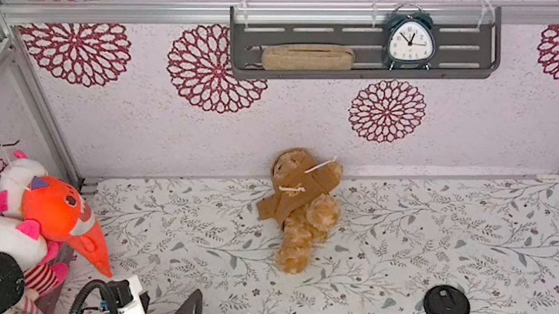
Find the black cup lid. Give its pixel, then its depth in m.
(446, 305), 1.007 m
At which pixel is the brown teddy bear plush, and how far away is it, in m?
(302, 197), 1.091 m
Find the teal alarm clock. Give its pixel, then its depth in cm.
(410, 42), 91.6 cm
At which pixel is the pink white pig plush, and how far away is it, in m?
(6, 232), 0.858 m
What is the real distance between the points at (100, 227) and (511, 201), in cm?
93.4
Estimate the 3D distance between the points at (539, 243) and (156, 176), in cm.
89.2
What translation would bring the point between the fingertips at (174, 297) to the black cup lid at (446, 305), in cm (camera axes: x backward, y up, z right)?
-20.1, -4.2, 47.8
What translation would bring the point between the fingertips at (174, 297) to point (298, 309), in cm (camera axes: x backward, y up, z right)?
-21.0, -5.1, 19.1
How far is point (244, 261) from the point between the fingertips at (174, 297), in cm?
30.0
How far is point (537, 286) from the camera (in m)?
1.053
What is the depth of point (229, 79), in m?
1.073
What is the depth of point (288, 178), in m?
1.118
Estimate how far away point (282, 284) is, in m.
1.053
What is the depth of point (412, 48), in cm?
91.6
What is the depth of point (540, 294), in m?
1.039
